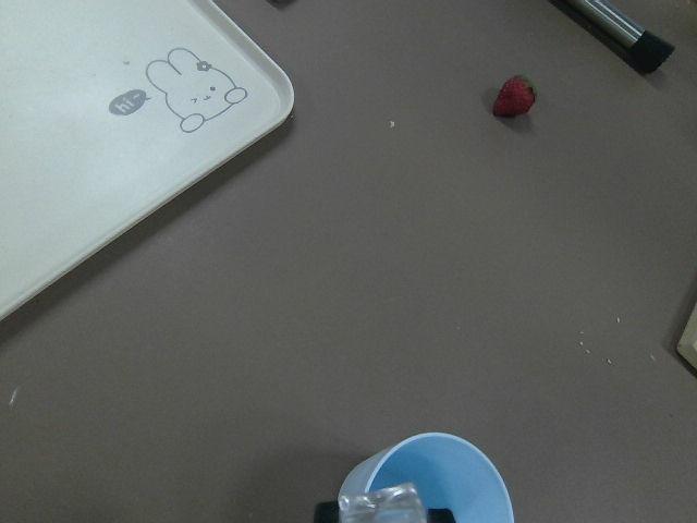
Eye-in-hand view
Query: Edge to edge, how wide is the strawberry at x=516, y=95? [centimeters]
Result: 3.0cm
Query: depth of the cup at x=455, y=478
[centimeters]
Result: 27.0cm
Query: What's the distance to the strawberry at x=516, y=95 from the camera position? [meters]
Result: 0.430m
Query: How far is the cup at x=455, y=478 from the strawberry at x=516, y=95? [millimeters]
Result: 315mm
